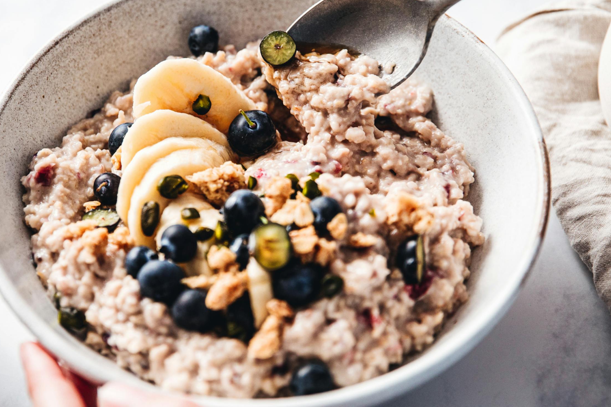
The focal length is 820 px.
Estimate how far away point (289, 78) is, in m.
0.263
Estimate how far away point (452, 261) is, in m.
0.226
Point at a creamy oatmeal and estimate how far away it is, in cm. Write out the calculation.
Position in the image: (296, 206)
Endpoints: (32, 238), (477, 215)
Apparent size = √((477 − 32)² + (238 − 215)²) = 446 px
Actual size ≈ 12.5 cm
Depth = focal length × actual size / apparent size = 820 × 12.5 / 446 = 23.0 cm
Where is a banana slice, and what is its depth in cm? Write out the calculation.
Position in the image: (186, 91)
Endpoints: (133, 85), (253, 103)
Apparent size = √((253 − 133)² + (103 − 85)²) = 121 px
Actual size ≈ 3.9 cm
Depth = focal length × actual size / apparent size = 820 × 3.9 / 121 = 26.4 cm
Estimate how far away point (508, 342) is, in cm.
25.6
